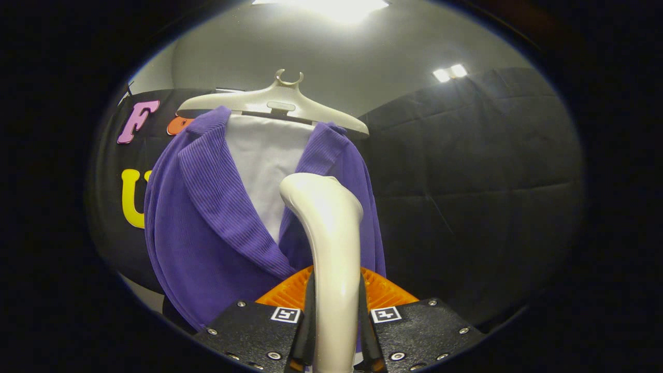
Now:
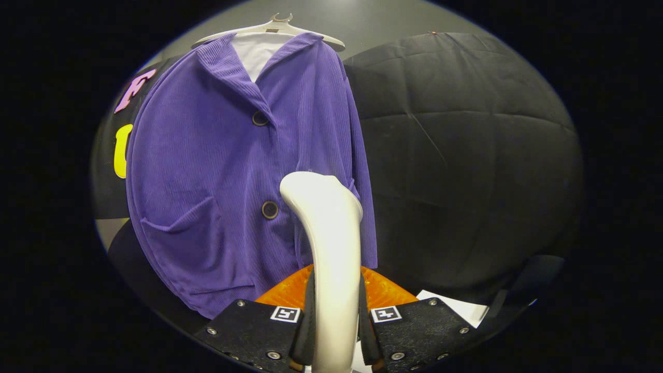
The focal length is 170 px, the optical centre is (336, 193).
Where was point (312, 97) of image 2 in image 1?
hidden
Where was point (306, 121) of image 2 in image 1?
hidden
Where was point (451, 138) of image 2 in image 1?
[467, 222]
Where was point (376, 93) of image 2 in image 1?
[393, 168]
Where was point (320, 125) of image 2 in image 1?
hidden
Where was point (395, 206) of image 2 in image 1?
[408, 283]
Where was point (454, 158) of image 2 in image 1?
[467, 241]
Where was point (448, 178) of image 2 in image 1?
[459, 260]
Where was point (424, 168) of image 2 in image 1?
[438, 251]
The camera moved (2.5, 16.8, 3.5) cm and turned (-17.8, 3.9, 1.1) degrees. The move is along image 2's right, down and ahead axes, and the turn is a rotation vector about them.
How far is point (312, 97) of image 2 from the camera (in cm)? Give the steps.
In image 1: hidden, so can't triangulate
Depth ~ 19.9 cm
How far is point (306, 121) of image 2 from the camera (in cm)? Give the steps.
In image 1: hidden, so can't triangulate
Depth ~ 19.9 cm
